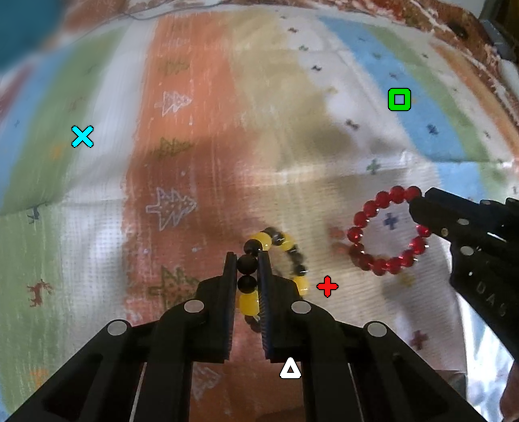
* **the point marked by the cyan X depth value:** 21.6 centimeters.
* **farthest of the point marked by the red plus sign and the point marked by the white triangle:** The point marked by the red plus sign.
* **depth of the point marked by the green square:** 28.4 centimeters.
